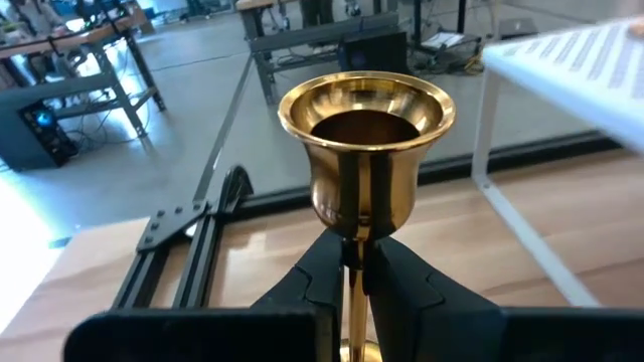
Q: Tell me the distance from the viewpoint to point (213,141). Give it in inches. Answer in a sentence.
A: In camera coordinates, point (213,141) has a depth of 96.8 in.
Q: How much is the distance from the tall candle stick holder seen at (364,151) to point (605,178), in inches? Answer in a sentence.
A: Measured point to point, the tall candle stick holder seen at (364,151) and point (605,178) are 14.5 in apart.
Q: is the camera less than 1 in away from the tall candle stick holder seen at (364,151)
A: no
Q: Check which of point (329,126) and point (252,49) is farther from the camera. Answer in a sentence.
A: Checking point (329,126) against point (252,49), the farther from the camera turns out to be point (252,49).
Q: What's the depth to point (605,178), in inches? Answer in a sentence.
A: The depth of point (605,178) is 12.6 in.
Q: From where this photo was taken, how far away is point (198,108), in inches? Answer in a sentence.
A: By my estimate, point (198,108) is 120.3 in from the camera.
